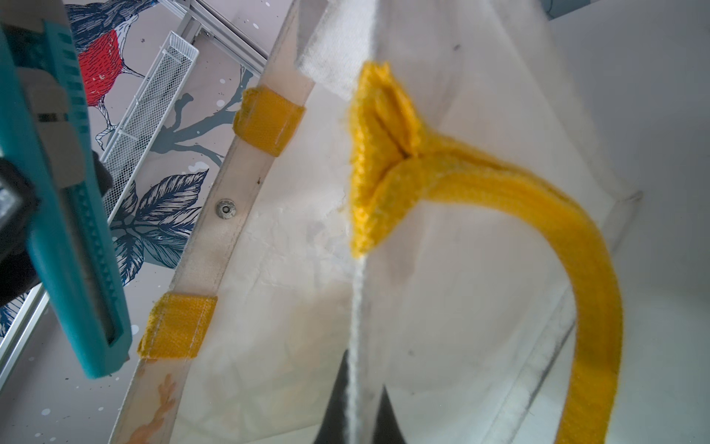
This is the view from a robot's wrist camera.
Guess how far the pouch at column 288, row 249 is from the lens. 217 millimeters
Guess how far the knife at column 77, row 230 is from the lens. 105 millimeters
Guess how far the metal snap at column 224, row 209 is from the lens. 173 millimeters
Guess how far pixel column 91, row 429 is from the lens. 579 millimeters
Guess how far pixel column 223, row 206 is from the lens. 172 millimeters
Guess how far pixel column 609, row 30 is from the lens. 248 millimeters
